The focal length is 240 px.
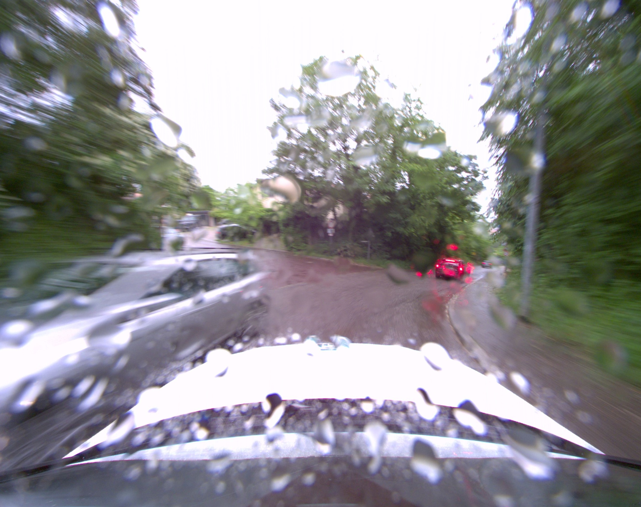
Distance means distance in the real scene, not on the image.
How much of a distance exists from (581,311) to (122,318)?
688 cm

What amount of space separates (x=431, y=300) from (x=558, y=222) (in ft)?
13.0

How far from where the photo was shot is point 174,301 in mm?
2433

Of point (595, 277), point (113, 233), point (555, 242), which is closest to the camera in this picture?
point (595, 277)

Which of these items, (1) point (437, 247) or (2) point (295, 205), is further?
(1) point (437, 247)

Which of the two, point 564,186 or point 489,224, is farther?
point 489,224

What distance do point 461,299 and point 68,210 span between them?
1318cm

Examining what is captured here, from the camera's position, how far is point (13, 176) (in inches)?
289

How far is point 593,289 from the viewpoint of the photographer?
433 cm

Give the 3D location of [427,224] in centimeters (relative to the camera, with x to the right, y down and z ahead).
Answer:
(727, -193, 1707)

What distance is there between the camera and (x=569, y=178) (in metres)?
5.44

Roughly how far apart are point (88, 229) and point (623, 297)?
13.3m

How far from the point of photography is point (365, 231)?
1973cm

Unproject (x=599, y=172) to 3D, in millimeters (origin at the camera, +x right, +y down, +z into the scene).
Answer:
(4424, -1269, 3864)

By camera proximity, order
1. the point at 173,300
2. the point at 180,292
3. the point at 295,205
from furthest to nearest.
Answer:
the point at 295,205 → the point at 180,292 → the point at 173,300

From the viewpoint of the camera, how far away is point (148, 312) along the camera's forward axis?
2359mm

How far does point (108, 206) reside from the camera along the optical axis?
9.86 m

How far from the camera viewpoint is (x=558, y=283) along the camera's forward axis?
5.74 meters

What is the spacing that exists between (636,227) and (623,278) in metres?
0.88

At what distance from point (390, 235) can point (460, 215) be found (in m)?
17.8

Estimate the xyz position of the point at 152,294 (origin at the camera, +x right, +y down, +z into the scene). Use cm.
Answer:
(-173, 42, 240)

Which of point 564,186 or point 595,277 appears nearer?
point 595,277

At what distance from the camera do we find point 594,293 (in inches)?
169
